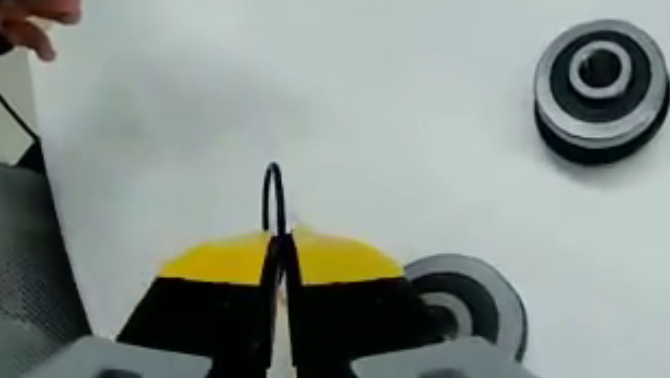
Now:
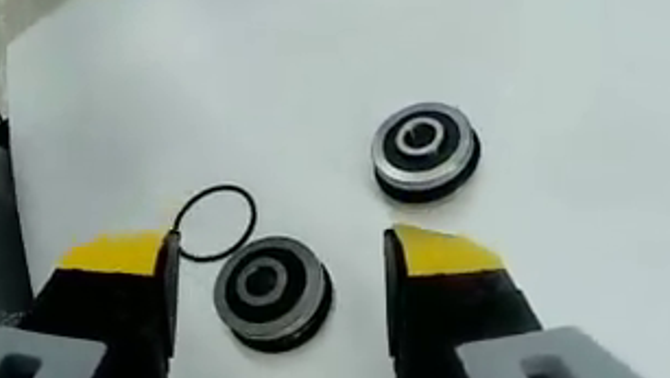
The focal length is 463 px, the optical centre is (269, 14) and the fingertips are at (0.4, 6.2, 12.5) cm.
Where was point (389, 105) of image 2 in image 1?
[535, 35]
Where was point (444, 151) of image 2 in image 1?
[635, 89]
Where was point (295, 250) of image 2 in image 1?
[473, 272]
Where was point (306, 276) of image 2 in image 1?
[493, 300]
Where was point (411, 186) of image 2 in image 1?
[596, 143]
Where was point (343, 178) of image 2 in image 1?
[501, 143]
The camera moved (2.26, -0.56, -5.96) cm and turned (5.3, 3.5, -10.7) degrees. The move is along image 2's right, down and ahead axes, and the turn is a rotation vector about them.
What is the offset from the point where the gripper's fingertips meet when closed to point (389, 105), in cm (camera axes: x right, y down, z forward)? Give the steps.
In image 1: (535, 35)
Lens distortion: too large to triangulate
Depth ≈ 21.6 cm
Right of the camera ≈ 5.8 cm
Down from the camera ≈ 4.4 cm
Offset = (right, down, depth) - fingertips = (5.8, 4.4, 21.6) - (0.4, 6.2, 12.5) = (5.4, -1.8, 9.1) cm
If I closed now, would that point be between the fingertips? no
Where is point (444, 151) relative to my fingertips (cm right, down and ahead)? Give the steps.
In image 1: (635, 89)
Lens distortion: too large to triangulate
Depth ≈ 16.0 cm
Right of the camera ≈ 6.6 cm
Down from the camera ≈ 5.2 cm
Offset = (right, down, depth) - fingertips = (6.6, 5.2, 16.0) - (0.4, 6.2, 12.5) = (6.2, -1.0, 3.5) cm
If I closed now, would that point be between the fingertips? no
